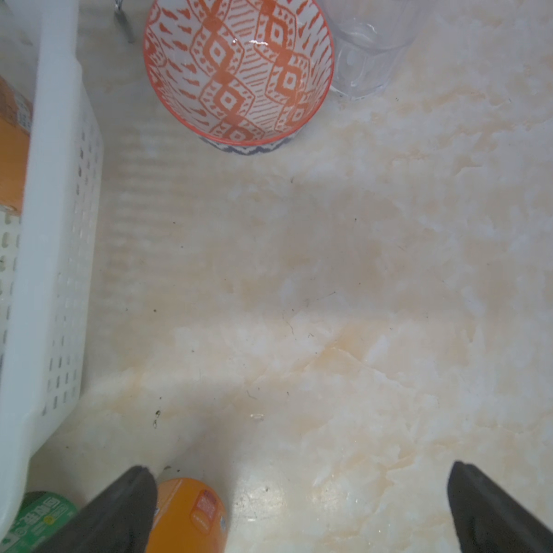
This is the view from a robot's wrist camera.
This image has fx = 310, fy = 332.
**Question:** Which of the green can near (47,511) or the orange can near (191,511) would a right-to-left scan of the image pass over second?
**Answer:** the green can

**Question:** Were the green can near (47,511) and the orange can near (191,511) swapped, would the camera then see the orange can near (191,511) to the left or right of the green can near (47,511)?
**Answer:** left

